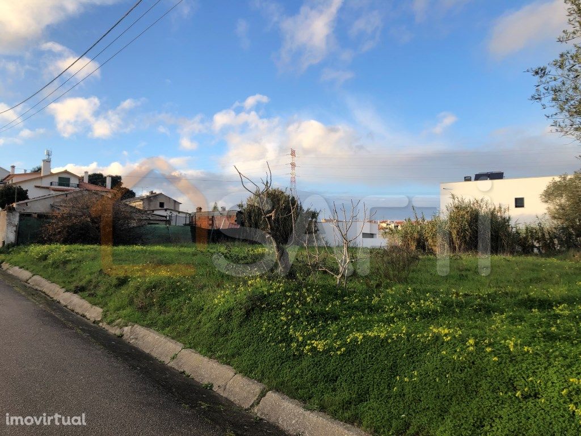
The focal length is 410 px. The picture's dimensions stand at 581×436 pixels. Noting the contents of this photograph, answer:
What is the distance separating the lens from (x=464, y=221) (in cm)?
1555

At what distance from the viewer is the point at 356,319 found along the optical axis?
5.03 m

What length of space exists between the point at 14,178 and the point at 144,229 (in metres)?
41.1

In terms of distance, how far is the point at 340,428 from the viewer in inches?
134

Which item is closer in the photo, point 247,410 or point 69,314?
point 247,410

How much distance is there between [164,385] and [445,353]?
9.89 ft

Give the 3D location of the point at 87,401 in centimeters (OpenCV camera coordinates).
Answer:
(-193, 175, 392)

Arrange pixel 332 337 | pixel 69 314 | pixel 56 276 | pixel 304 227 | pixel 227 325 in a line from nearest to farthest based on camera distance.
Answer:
pixel 332 337 < pixel 227 325 < pixel 69 314 < pixel 56 276 < pixel 304 227

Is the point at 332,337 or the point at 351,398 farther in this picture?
the point at 332,337

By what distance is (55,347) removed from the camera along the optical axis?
5.64m

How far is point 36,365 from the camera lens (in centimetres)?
482

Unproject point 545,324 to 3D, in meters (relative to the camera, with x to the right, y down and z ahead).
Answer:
(2.63, 1.10, 4.25)

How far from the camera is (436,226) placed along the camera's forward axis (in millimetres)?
15469

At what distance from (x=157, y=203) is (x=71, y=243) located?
25478 millimetres

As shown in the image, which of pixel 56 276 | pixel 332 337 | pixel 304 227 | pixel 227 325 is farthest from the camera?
pixel 304 227

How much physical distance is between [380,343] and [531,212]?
36.2 metres

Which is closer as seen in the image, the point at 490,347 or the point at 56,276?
the point at 490,347

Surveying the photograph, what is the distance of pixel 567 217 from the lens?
17.1 meters

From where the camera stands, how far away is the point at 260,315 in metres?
5.53

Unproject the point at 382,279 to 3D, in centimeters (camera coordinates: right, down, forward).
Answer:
(174, 116, 774)

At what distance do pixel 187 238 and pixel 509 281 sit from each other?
20560mm

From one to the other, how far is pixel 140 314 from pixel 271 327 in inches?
127

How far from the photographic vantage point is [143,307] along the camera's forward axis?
7.46m
